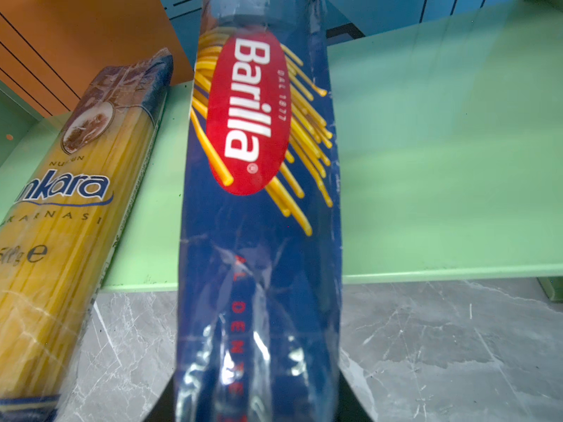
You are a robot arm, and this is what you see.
Checking the dark blue Barilla pack at (258, 183) against the spot at (463, 295), the farther from the camera turns out to be the spot at (463, 295).
The range from the camera to the spot at (61, 82) is 33.9 cm.
The spot at (204, 72) appears at a camera distance of 9.1 cm.
Going straight from the spot at (503, 187) to the spot at (61, 82) covers 53.2 cm.
Of the spot at (530, 235) and the spot at (263, 77), the one with the larger depth is the spot at (530, 235).
